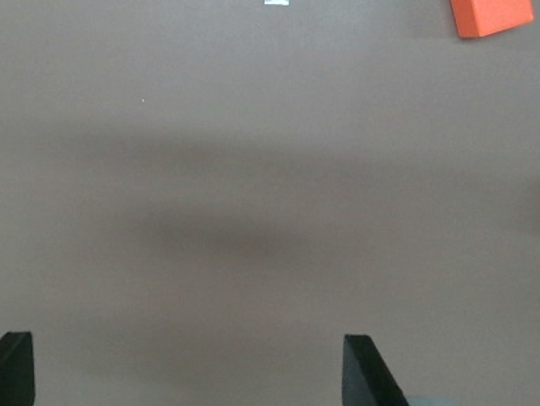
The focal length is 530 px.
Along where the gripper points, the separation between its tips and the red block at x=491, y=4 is 0.31 metres.
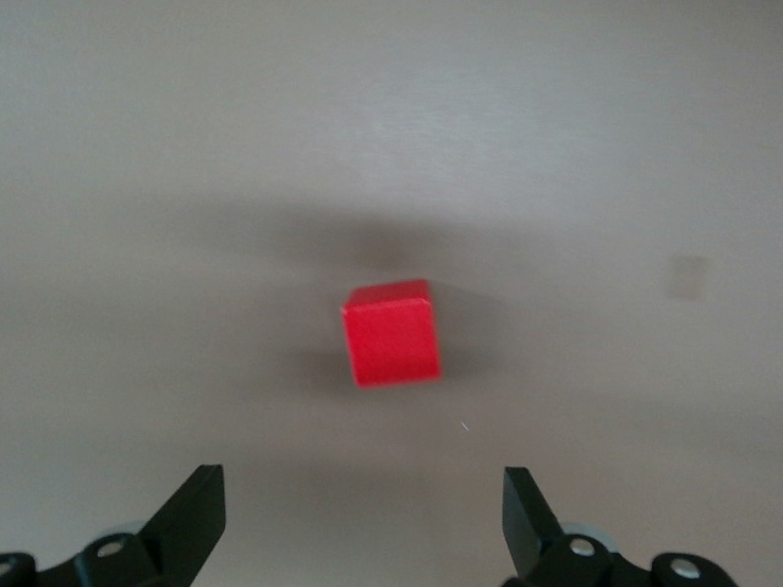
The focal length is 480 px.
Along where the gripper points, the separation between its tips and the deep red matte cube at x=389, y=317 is 0.09 metres.
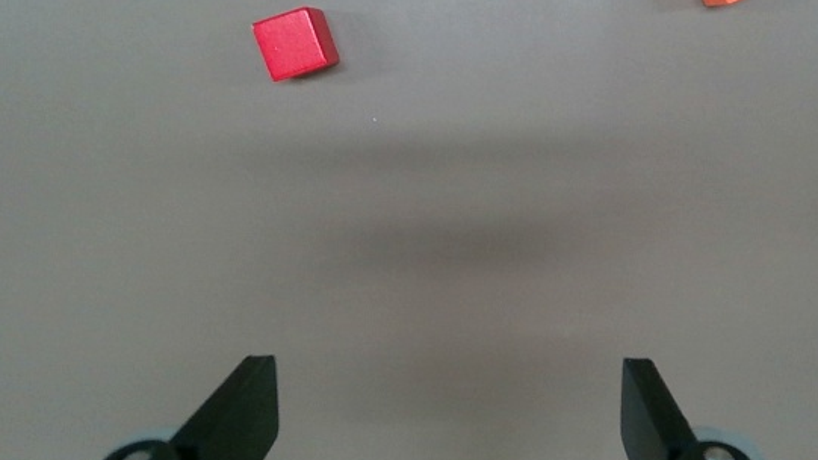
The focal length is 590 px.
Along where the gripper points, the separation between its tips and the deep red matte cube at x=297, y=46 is 0.32 metres.
